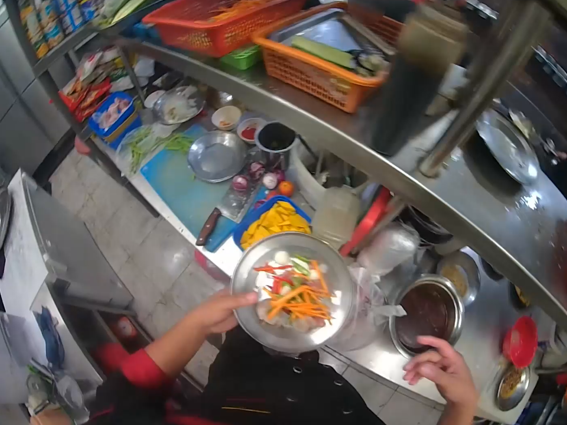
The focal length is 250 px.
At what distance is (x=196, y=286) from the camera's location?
1.535 m

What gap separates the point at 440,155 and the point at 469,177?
0.107m

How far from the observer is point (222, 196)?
0.787 metres

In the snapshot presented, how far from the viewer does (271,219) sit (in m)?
0.732

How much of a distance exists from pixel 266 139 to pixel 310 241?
509mm

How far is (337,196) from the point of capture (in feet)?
1.887

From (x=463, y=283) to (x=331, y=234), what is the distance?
56.1cm

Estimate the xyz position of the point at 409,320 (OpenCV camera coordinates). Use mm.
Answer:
(367, 328, 624)

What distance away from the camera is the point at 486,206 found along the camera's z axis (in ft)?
1.004

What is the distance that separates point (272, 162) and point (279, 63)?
474 millimetres

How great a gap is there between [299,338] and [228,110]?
828 millimetres

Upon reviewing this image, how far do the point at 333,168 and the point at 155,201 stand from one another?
0.608 meters

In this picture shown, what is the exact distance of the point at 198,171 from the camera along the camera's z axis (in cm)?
77.6

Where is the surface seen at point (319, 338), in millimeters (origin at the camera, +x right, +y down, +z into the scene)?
(57, 213, 381)

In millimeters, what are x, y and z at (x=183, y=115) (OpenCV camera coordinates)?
(-399, -375, 874)

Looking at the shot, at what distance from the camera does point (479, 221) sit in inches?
11.61

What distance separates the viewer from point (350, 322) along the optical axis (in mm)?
575

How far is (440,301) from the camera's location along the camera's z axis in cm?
64.2
